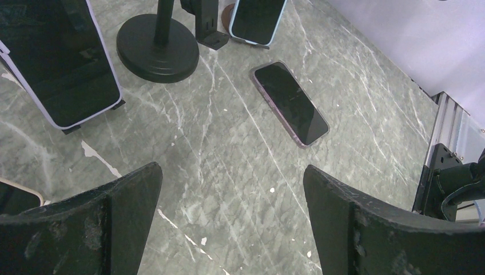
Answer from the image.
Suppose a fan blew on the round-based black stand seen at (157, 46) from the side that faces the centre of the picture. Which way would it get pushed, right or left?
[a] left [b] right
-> [a] left
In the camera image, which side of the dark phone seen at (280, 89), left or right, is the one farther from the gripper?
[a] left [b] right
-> [b] right
